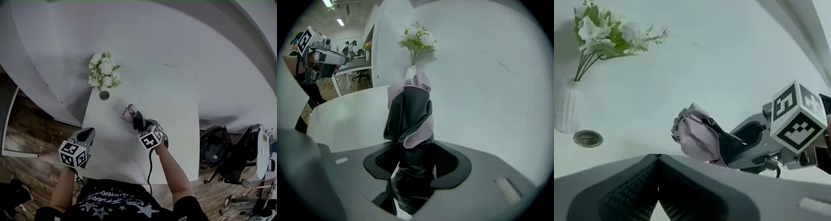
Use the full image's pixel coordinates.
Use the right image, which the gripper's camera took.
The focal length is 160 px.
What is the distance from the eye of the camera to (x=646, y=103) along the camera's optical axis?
18.39 inches

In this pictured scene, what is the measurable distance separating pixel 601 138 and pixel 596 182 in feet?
1.040

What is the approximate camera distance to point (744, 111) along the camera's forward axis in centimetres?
84.9

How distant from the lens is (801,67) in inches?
49.01

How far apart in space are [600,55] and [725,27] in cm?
46.4

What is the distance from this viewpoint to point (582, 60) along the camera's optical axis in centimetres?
25.9

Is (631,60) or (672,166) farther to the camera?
(631,60)

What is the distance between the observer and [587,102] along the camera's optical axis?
0.353 m

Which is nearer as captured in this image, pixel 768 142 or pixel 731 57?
pixel 768 142

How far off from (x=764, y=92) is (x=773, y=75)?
0.410 feet

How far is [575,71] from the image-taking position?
305 mm

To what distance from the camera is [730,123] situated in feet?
2.647

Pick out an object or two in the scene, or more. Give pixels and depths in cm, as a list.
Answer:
- umbrella (698, 135): 28.1 cm

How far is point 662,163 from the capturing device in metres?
0.105

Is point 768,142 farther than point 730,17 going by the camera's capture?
No

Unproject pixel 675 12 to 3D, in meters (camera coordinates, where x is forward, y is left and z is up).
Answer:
(0.397, 0.040, 0.282)

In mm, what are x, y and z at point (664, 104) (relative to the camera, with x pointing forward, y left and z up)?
(509, 89, 19)

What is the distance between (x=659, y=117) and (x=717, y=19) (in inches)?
15.62
